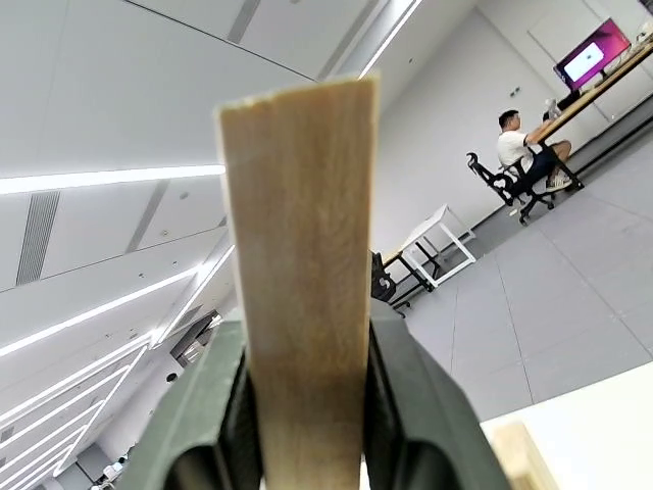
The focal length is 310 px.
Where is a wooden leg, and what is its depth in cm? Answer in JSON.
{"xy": [300, 147], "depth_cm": 4.9}
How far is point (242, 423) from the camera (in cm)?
6.1
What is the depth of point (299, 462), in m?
0.073
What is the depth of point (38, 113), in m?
1.541
